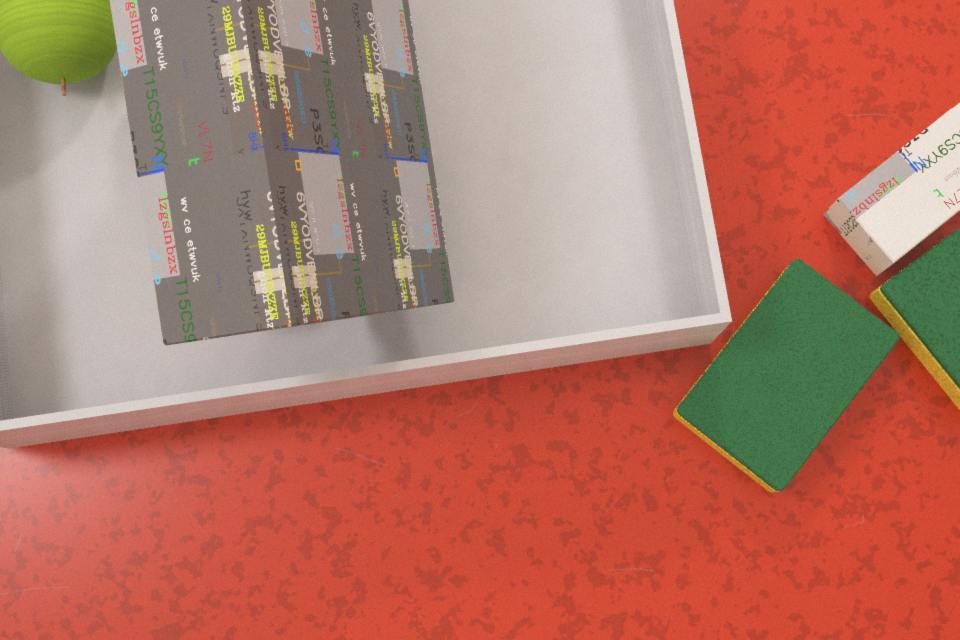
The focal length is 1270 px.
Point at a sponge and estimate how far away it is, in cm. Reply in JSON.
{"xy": [786, 376], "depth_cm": 68.5}
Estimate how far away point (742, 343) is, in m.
0.689
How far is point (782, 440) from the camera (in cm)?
67.9
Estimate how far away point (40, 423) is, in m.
0.643
